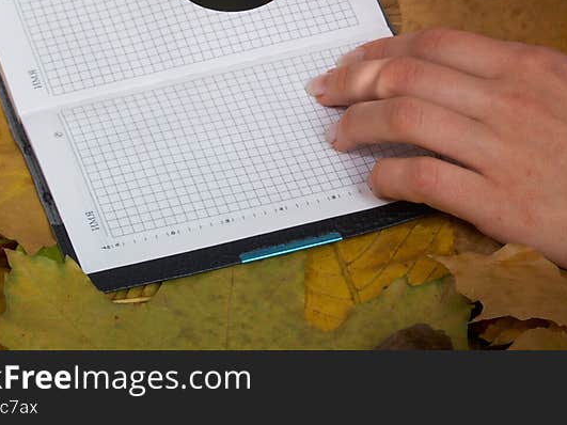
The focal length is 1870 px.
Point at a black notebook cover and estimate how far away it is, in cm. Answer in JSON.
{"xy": [191, 256], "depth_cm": 66.7}
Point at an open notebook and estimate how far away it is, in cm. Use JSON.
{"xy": [175, 97], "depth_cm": 70.6}
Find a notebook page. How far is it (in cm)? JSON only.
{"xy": [142, 16], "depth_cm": 73.1}
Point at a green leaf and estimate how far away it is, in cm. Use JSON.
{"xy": [206, 310], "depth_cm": 65.3}
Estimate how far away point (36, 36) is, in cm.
71.9
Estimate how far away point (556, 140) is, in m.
0.670
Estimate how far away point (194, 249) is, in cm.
66.9
